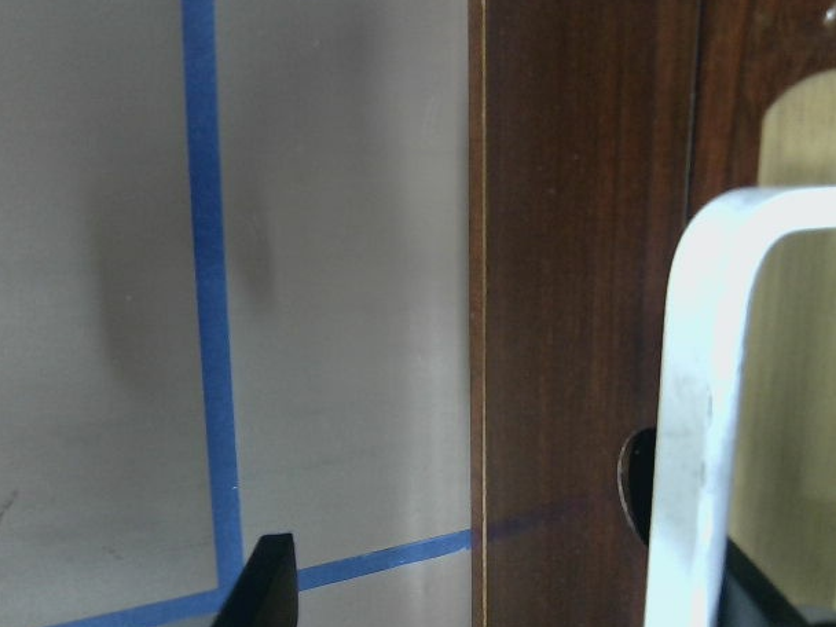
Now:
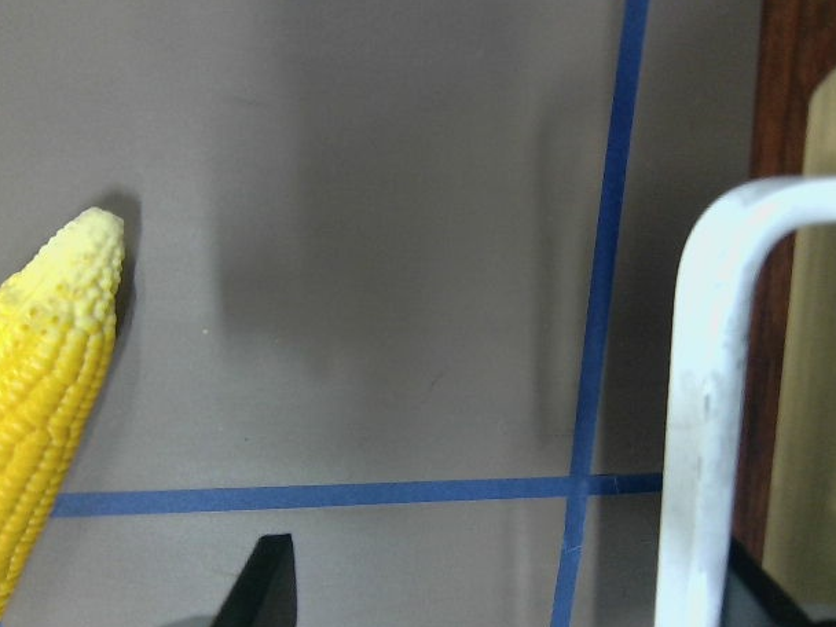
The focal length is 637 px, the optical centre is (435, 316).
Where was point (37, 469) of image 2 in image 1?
out of view
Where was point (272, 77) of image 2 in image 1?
out of view
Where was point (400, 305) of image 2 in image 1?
out of view
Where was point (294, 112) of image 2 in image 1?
out of view
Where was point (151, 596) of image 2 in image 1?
out of view
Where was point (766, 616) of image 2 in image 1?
on the gripper
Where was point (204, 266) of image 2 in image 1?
out of view
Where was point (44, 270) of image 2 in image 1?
out of view
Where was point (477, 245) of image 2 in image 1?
[30, 340]
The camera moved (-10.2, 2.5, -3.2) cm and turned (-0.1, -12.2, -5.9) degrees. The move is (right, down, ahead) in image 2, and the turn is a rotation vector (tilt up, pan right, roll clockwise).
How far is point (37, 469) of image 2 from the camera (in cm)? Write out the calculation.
Match in image 1: out of view, so can't triangulate
Depth by eye ≈ 20.5 cm
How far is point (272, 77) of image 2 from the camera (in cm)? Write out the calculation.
Match in image 1: out of view, so can't triangulate
Depth by eye ≈ 23.0 cm
